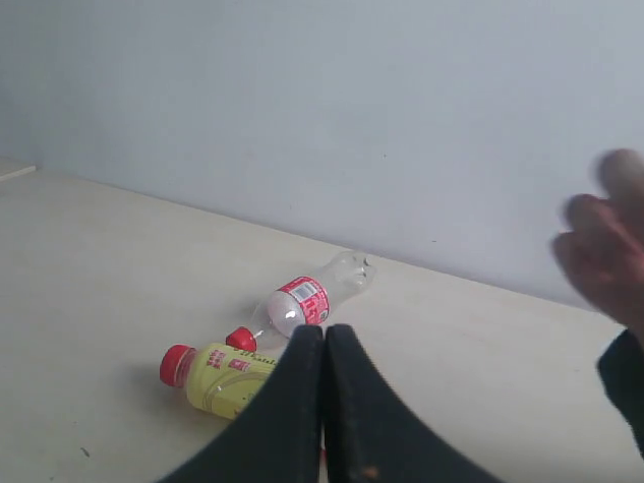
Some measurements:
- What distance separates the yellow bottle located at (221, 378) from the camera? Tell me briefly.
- The depth is 478 mm.
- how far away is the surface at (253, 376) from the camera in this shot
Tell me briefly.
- The camera is 476 mm from the surface at (253, 376).
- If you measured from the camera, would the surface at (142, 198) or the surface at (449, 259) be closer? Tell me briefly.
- the surface at (449, 259)
